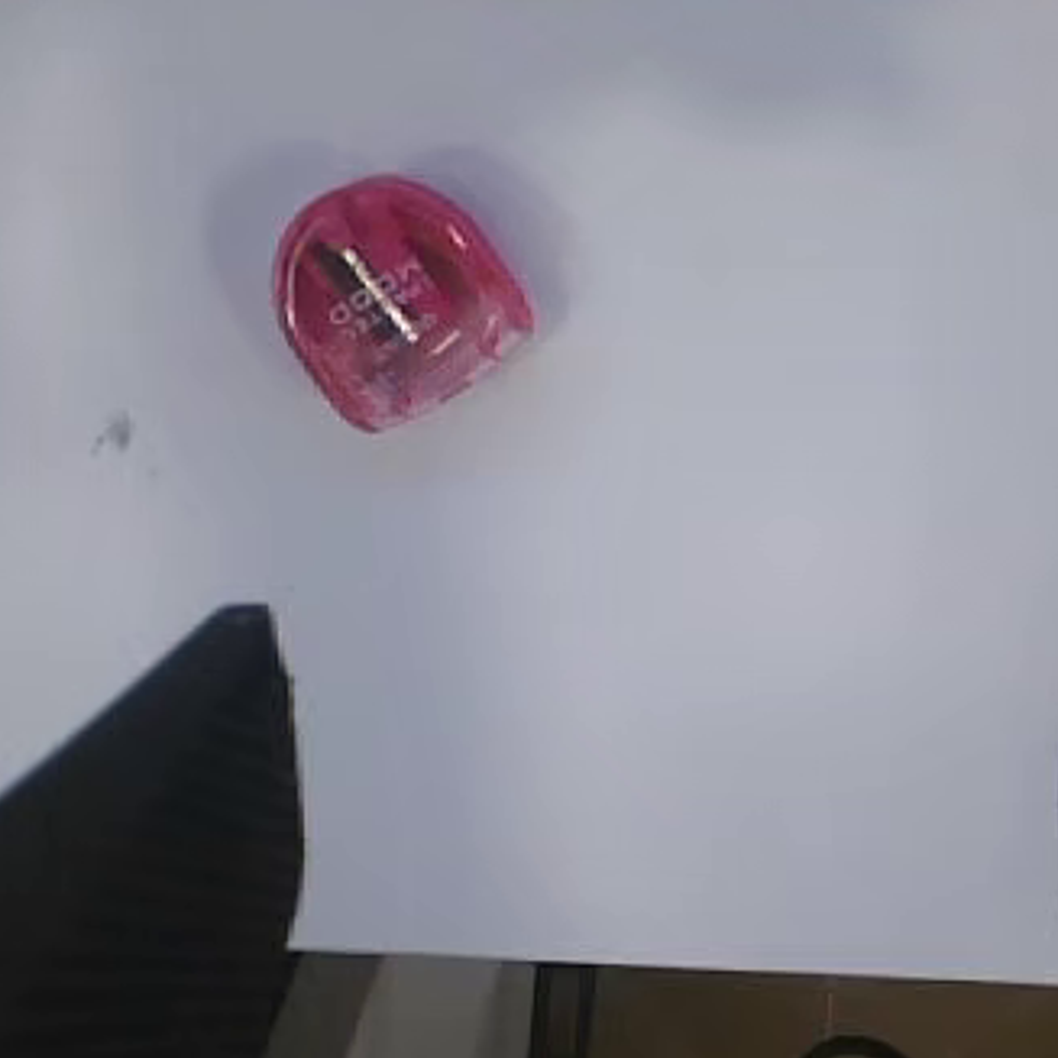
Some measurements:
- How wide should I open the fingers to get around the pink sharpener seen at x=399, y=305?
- My estimate is 0.037 meters.
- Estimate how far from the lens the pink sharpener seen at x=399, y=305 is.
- It's 0.267 meters away.
